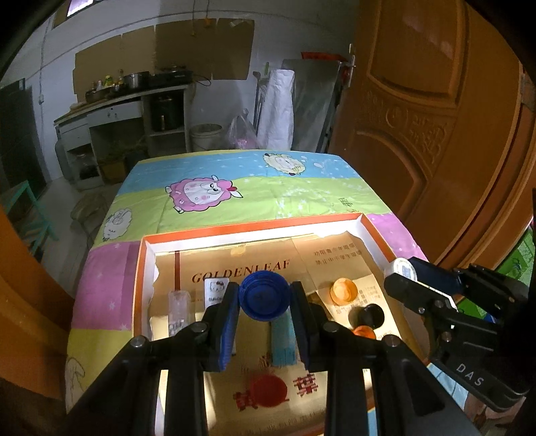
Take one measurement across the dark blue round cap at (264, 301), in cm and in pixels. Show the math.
Physical size ≈ 3.0 cm
Edge pixels: (264, 270), (264, 321)
Size in the image = 321 − 270 = 51 px
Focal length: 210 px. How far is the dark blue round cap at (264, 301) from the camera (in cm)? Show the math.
Distance = focal length × physical size / size in the image = 210 × 3.0 / 51 = 12.4 cm
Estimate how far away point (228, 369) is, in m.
0.15
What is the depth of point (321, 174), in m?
0.42
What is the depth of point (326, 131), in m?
1.07
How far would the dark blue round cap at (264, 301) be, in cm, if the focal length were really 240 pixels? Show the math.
Distance = focal length × physical size / size in the image = 240 × 3.0 / 51 = 14.1 cm
